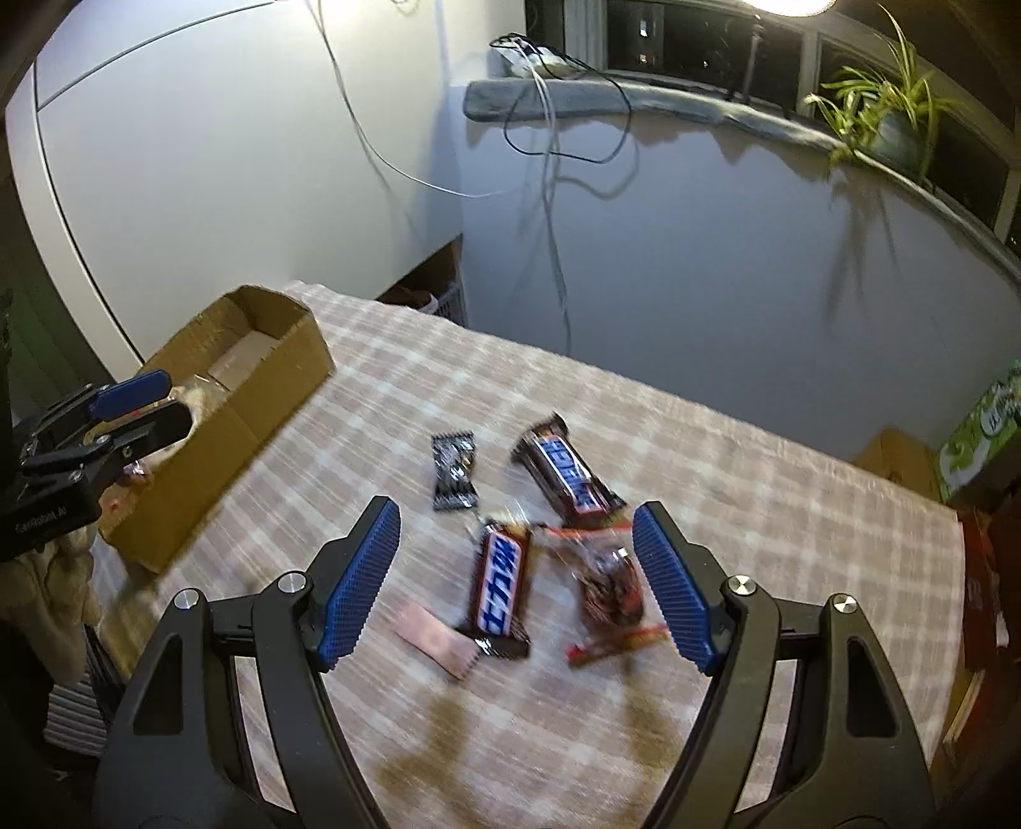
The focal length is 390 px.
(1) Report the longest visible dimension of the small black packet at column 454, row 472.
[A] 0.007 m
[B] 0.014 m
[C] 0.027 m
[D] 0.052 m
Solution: [D] 0.052 m
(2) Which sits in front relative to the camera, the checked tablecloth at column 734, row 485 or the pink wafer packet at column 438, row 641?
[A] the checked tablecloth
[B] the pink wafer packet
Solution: [B] the pink wafer packet
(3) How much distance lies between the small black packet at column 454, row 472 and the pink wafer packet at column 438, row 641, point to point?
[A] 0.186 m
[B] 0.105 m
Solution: [B] 0.105 m
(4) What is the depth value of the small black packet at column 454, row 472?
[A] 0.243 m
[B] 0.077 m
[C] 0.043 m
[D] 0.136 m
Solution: [A] 0.243 m
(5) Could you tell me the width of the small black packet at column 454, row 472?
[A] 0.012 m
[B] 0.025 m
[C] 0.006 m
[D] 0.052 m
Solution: [B] 0.025 m
